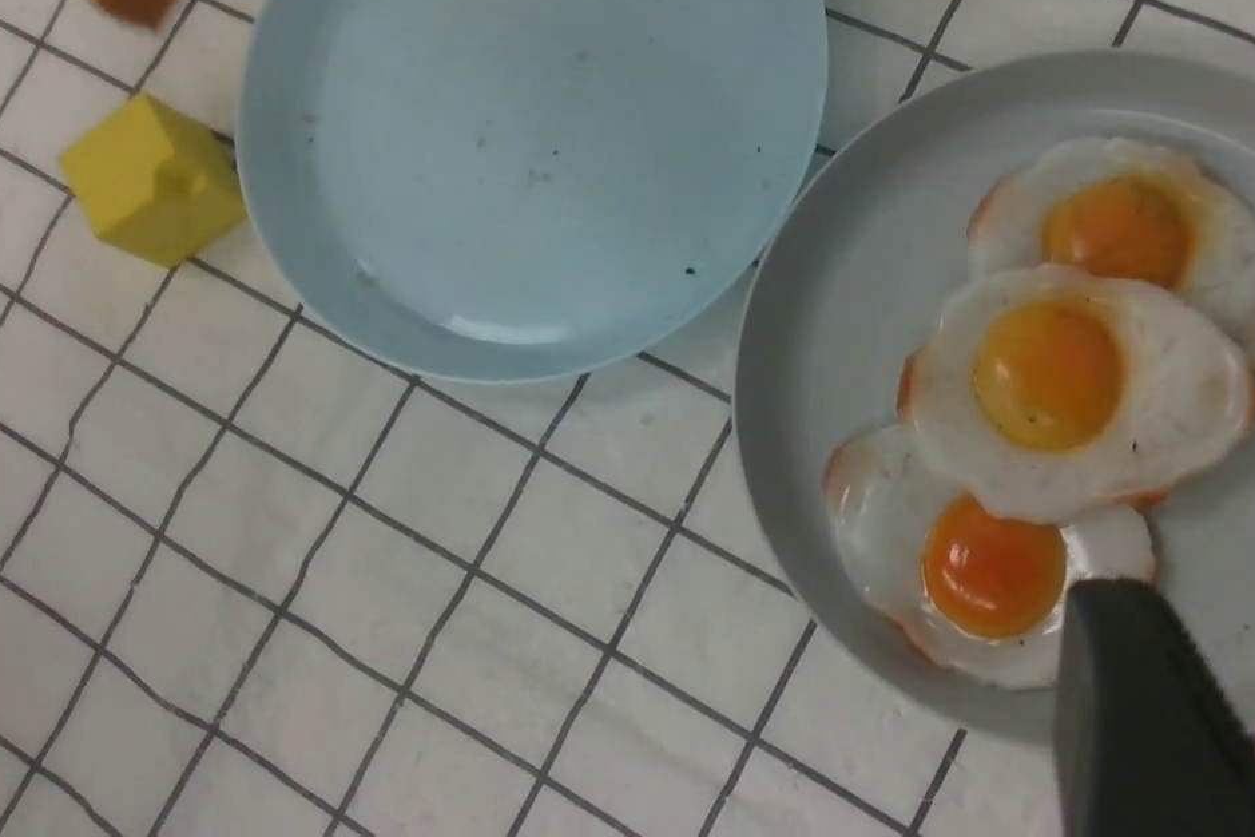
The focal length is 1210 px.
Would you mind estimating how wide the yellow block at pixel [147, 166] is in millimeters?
49 millimeters

